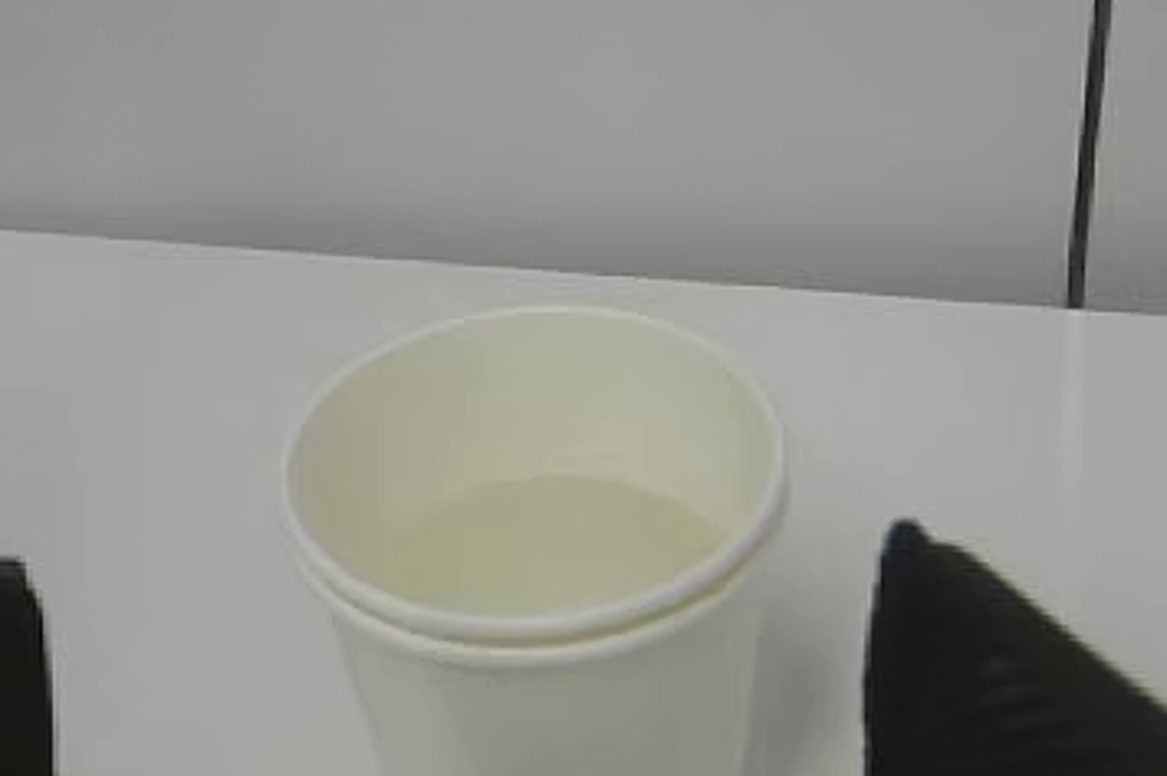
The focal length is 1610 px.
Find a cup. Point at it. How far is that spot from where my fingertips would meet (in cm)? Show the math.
Where the fingertips would meet: pixel (455, 651), depth ≈ 12.1 cm
Cup: pixel (534, 494), depth ≈ 27.6 cm
Forward = object depth − fingertip depth = 27.6 − 12.1 = 15.5 cm
Right of the fingertips ≈ 1.2 cm
Down from the fingertips ≈ 0.6 cm
Total distance = √(forward² + right² + down²) = √(15.5² + 1.2² + 0.6²) = 15.6 cm
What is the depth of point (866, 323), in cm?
40.7
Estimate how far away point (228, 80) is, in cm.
46.6
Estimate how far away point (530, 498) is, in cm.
27.6
